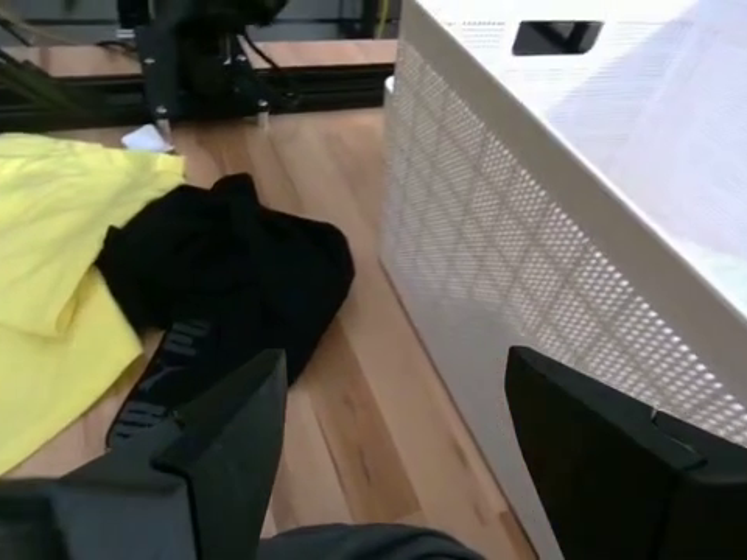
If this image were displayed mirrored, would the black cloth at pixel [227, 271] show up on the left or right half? Right.
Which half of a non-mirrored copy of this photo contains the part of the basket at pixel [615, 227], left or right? Right.
